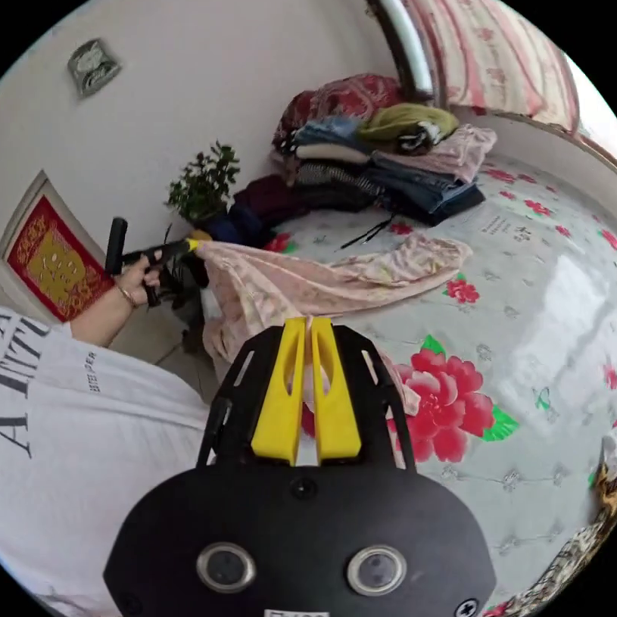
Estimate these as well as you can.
(1) Which is farther from the spot the photo was taken from, the surface at 286,242 or the surface at 400,484?
(1) the surface at 286,242
(2) the surface at 400,484
Solution: 1
(2) Depth of the surface at 243,194 from the viewer?
(1) 120.0 centimetres
(2) 71.8 centimetres
Solution: 1
(3) Which one is more in the foreground, the surface at 186,173 or the surface at 419,297?
(1) the surface at 186,173
(2) the surface at 419,297
Solution: 2
(4) How far off is the surface at 243,156 from whoever took this picture?
(1) 242.0 centimetres
(2) 152.8 centimetres
Solution: 2
